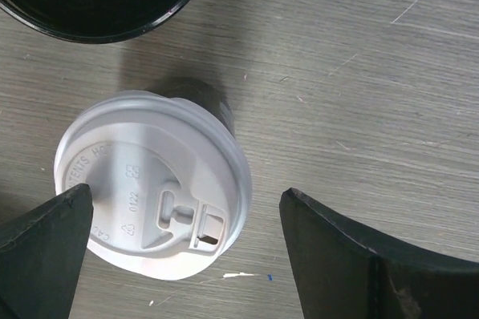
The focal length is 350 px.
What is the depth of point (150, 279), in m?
0.316
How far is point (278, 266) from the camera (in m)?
0.302
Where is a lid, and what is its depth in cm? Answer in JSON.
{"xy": [154, 182], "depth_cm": 13.9}
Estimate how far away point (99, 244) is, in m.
0.158
